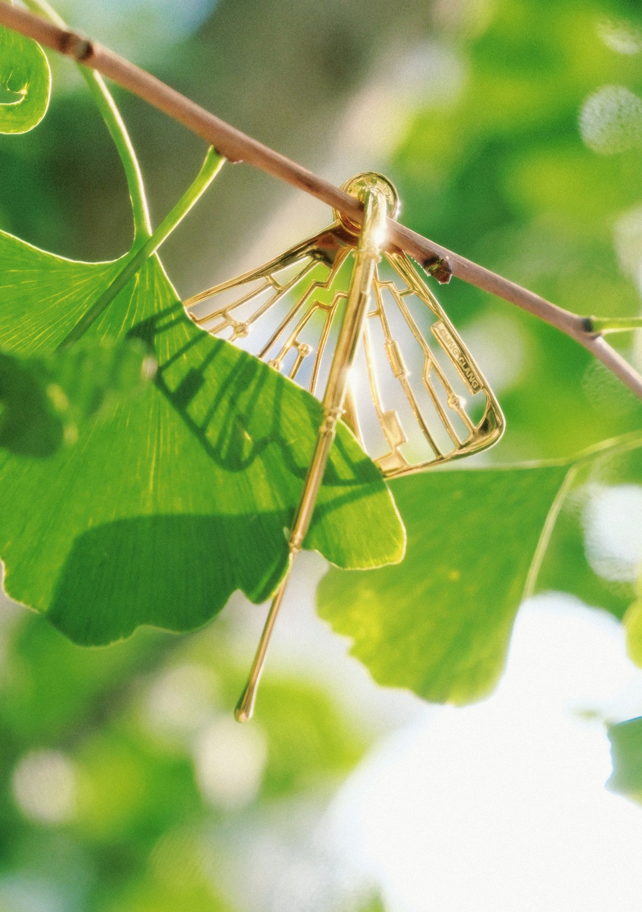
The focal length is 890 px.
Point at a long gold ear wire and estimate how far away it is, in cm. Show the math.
Pixel: (330, 408)
Edges: (248, 718), (384, 189)
Apparent size = √((384 - 248)² + (718 - 189)²) = 546 px
Actual size ≈ 6.0 cm
Distance from the camera = focal length · actual size / apparent size = 890 · 6.0 / 546 = 9.8 cm
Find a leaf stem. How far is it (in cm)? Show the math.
Pixel: (150, 244)
Edges: (60, 349), (221, 155)
Apparent size = √((221 - 60)² + (349 - 155)²) = 252 px
Actual size ≈ 3.0 cm
Distance from the camera = focal length · actual size / apparent size = 890 · 3.0 / 252 = 10.6 cm
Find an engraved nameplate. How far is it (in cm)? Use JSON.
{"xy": [456, 357], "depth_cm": 10.3}
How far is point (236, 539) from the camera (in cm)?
10.7
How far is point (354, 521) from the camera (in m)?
0.106
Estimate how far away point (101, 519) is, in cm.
10.6
